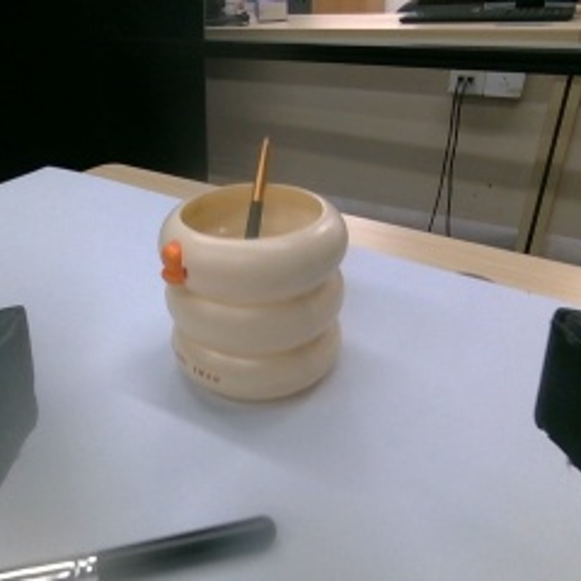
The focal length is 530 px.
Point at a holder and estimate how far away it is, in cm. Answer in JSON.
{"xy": [252, 291], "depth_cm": 25.5}
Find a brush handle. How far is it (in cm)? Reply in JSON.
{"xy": [129, 553], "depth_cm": 21.3}
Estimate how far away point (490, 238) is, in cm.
146.1
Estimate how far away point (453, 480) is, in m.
0.246
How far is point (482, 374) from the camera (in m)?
0.308
